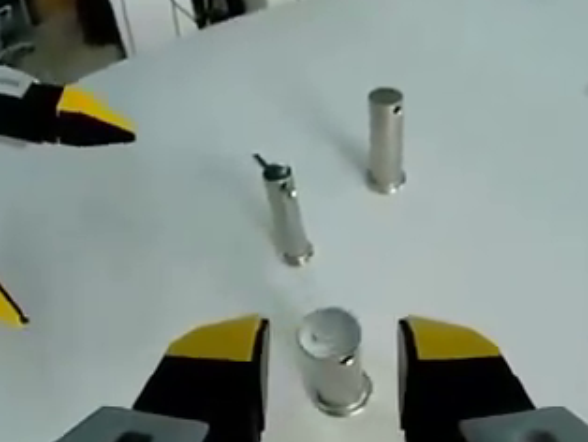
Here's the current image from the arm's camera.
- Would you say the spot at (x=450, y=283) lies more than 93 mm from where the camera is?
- yes
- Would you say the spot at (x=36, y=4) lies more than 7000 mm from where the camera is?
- no
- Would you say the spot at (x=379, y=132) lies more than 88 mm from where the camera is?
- yes
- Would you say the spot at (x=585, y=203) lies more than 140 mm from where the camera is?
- yes
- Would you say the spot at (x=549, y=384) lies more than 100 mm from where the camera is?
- yes
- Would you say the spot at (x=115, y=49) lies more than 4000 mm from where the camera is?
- no
